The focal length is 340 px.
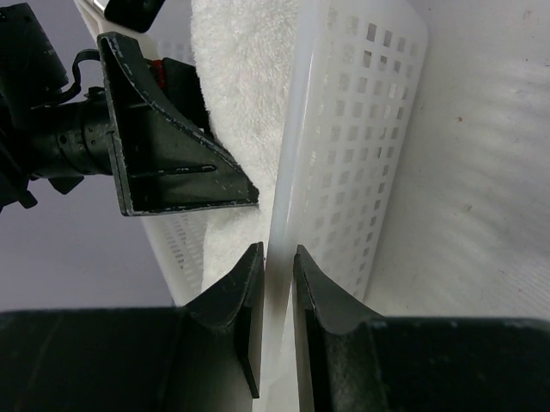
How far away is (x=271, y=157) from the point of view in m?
0.15

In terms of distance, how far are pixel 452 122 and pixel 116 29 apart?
0.670 feet

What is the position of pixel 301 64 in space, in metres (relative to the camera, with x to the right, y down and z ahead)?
(0.007, -0.050, 0.114)

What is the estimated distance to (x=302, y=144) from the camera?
121 millimetres

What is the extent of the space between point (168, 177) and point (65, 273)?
0.54m

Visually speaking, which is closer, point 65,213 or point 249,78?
point 249,78

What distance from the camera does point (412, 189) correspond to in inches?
7.78

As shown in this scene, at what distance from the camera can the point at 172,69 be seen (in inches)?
9.06

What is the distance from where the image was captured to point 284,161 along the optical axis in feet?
0.40

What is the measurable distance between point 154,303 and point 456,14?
75.5 centimetres

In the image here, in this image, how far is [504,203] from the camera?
155 millimetres

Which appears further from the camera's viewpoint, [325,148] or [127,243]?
[127,243]

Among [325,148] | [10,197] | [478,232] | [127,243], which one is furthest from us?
[127,243]

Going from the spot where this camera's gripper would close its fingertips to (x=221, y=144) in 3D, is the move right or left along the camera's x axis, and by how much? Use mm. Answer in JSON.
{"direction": "left", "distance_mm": 30}

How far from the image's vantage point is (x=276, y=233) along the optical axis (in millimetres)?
129

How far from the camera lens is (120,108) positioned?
0.18m

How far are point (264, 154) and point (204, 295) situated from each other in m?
0.08

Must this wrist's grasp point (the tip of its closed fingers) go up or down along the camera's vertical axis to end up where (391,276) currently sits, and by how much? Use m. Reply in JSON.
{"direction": "down", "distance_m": 0.024}

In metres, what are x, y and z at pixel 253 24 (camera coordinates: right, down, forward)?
(-0.012, -0.082, 0.147)

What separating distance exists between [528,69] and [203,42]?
14.5 centimetres

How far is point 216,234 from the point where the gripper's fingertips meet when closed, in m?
0.06

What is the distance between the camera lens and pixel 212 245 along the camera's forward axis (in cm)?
19.8

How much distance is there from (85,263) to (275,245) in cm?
60.3

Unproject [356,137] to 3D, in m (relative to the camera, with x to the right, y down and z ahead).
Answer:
(0.033, -0.033, 0.152)

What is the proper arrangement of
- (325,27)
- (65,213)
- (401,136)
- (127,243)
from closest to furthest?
(325,27) → (401,136) → (65,213) → (127,243)

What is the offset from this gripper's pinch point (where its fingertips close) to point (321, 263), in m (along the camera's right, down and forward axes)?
(0.022, 0.009, 0.022)

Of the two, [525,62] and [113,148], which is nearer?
[525,62]
